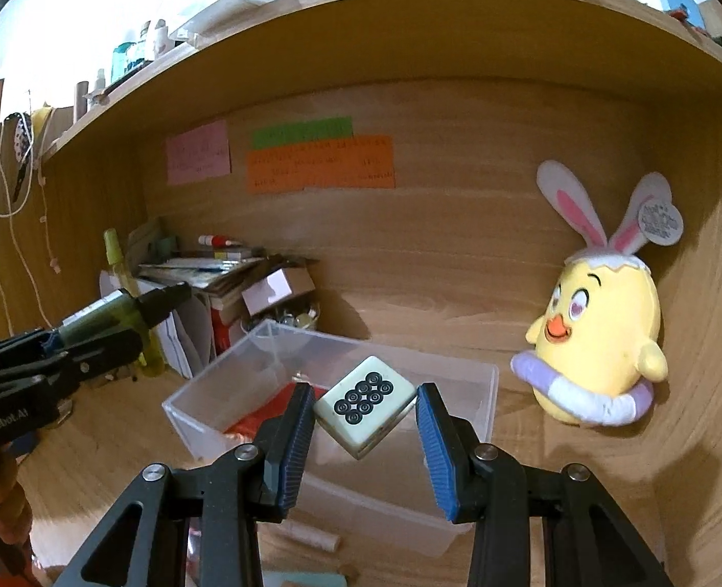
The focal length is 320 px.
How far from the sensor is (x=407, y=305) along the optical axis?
1.364 ft

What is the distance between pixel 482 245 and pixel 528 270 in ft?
0.216

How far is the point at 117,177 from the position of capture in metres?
0.411

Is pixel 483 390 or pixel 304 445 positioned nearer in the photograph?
pixel 304 445

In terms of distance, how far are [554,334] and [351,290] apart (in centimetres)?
26.6

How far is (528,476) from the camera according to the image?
0.215 feet

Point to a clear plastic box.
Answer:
[470, 384]

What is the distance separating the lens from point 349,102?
0.329 m

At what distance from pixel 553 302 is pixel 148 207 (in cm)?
65.7

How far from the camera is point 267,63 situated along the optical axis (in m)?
0.221

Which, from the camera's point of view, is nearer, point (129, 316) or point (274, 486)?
point (274, 486)

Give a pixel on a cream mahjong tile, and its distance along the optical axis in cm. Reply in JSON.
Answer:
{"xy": [365, 410], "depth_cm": 10.7}

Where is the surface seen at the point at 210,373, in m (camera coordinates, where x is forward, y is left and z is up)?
(0.272, 0.145, -0.075)

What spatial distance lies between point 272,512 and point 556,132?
0.395 meters

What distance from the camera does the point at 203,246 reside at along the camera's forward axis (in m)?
0.474

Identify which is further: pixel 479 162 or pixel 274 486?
pixel 479 162

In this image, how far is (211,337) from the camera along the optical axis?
389 millimetres

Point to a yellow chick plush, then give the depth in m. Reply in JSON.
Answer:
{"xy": [598, 338], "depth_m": 0.211}

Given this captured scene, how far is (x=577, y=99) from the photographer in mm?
241

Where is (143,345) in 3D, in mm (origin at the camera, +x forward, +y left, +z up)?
(142, 120, -27)
